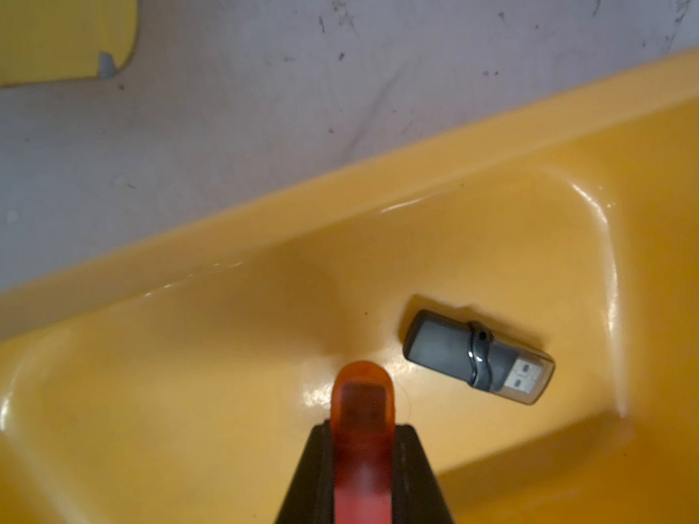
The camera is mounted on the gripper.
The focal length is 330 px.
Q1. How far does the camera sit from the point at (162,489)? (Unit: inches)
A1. 5.2 in

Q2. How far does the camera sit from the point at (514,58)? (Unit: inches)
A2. 3.8 in

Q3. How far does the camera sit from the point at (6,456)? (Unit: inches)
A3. 4.3 in

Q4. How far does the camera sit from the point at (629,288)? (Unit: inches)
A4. 4.4 in

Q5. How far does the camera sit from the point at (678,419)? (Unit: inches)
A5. 4.5 in

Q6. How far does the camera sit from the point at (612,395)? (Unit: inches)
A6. 5.0 in

